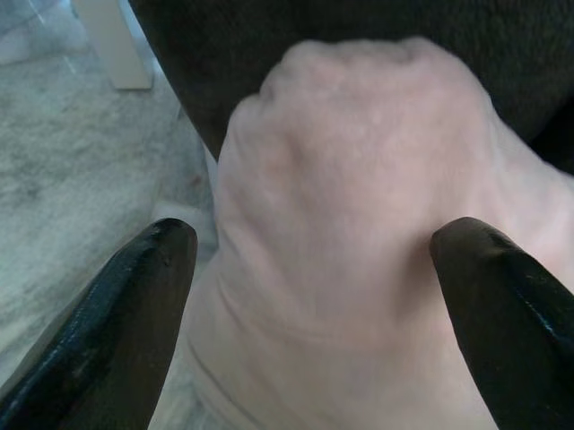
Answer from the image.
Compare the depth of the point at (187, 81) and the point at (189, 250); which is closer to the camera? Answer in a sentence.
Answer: The closer one is the point at (189, 250).
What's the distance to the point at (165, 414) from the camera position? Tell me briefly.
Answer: Looks like 13.8 inches.
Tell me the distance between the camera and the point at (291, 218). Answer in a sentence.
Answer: The point at (291, 218) sits about 4.3 inches away.
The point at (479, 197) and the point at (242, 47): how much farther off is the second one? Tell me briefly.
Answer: About 1.6 inches.
